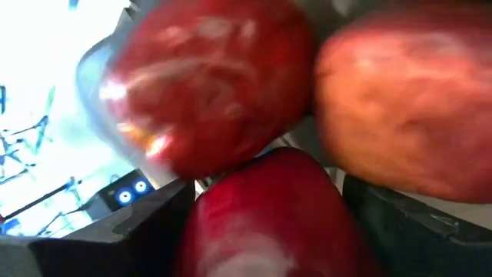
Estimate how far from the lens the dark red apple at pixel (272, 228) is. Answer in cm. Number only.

7.1

